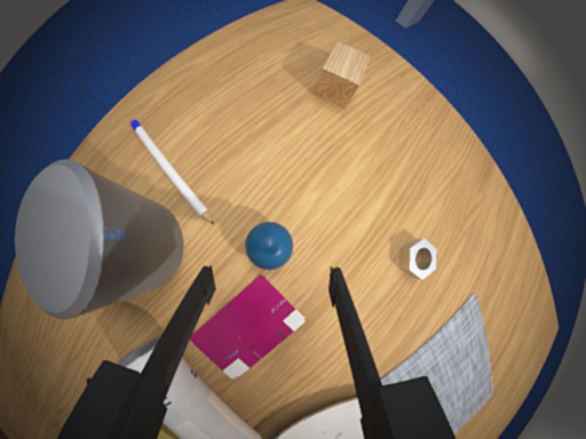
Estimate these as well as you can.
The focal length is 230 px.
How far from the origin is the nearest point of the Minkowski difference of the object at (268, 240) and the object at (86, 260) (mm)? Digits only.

51

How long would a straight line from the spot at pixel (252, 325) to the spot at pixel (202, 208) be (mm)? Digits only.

101

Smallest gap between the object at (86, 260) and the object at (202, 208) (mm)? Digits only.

16

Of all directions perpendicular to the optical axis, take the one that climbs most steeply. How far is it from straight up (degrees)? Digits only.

79

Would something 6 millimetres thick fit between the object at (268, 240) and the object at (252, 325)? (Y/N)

Y

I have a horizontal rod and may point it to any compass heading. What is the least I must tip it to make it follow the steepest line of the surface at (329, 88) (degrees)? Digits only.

90

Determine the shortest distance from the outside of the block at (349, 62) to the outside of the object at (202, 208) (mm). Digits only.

146

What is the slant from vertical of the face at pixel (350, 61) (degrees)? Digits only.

90

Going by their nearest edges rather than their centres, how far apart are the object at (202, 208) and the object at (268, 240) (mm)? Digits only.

31

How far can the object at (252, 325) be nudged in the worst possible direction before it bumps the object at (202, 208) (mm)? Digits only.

54

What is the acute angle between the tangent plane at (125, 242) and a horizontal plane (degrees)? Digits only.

90

